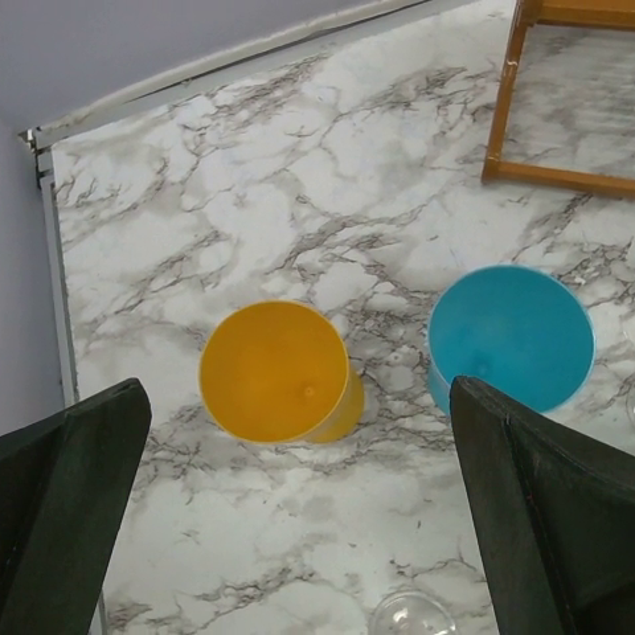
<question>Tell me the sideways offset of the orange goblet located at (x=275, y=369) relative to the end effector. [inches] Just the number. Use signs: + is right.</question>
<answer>-1.0</answer>
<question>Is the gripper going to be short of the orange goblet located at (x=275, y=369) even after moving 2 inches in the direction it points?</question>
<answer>yes</answer>
